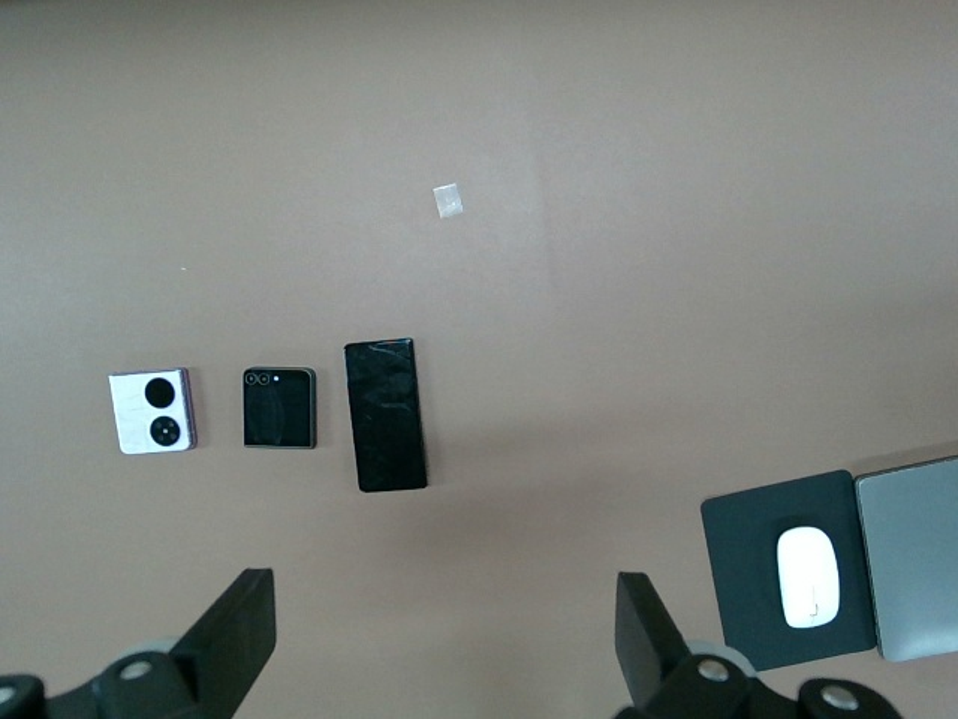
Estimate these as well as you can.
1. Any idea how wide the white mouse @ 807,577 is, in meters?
The white mouse @ 807,577: about 0.062 meters.
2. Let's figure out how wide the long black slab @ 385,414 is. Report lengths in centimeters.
About 7.0 centimeters, judging by the image.
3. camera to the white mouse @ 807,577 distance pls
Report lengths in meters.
Somewhere near 0.610 meters.
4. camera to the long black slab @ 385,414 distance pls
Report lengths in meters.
About 0.598 meters from the camera.
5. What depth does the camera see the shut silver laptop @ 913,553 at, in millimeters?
Close to 611 millimeters.
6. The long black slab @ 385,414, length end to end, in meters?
around 0.156 meters
